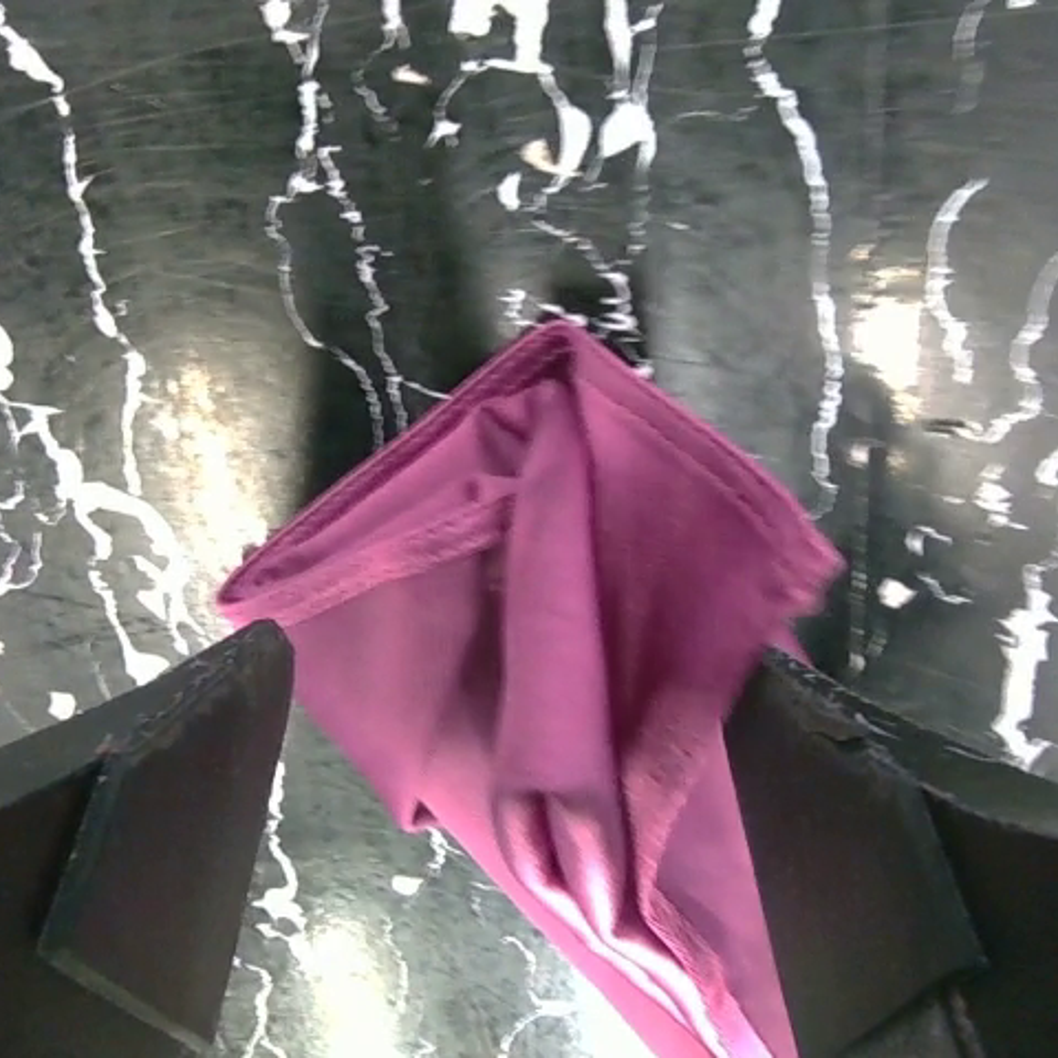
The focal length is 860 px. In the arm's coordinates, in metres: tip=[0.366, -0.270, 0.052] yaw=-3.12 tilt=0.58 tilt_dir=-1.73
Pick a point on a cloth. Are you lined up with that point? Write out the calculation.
Cloth: at (532, 605)
Spot straight below the gripper: (508, 648)
Error right in the picture ≈ 0.003 m
Error up in the picture ≈ 0.011 m
Picture right, in the arm's axes = (cos(yaw), sin(yaw)) = (cos(-3.12), sin(-3.12)) = (-1.000, -0.022)
Picture up, in the arm's axes = (-sin(yaw), cos(yaw)) = (0.022, -1.000)
Move = error right × picture right + error up × picture up = 0.003 × (-1.000, -0.022) + 0.011 × (0.022, -1.000) = (-0.003, -0.011) m
Goal = tip + move = (0.366, -0.270) + (-0.003, -0.011) = (0.363, -0.281) m
Length of the move = √((-0.003)² + (-0.011)²) = 0.011 m
Lined up (within 0.02 m)? 0.011 < 0.02, so yes
